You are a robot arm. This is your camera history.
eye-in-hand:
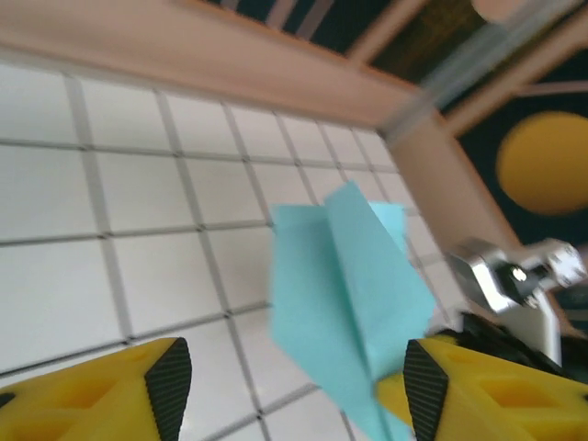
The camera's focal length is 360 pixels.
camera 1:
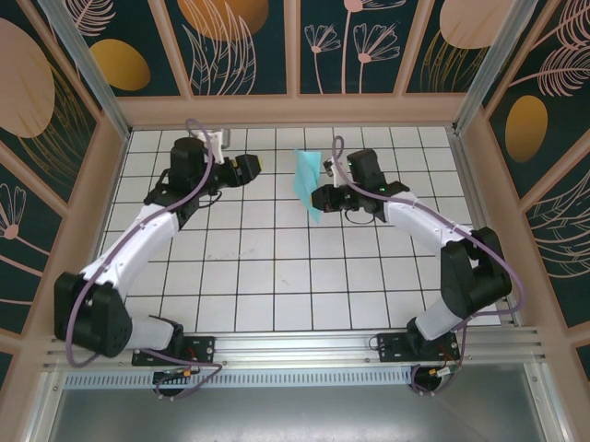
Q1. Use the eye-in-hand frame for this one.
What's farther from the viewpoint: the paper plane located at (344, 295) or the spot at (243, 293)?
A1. spot at (243, 293)

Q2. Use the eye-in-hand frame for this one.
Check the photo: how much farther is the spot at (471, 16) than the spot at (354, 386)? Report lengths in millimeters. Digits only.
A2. 385

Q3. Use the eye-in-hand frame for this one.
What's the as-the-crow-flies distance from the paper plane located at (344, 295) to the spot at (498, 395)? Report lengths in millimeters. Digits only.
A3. 185

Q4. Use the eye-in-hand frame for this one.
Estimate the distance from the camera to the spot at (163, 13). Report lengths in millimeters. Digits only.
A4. 416

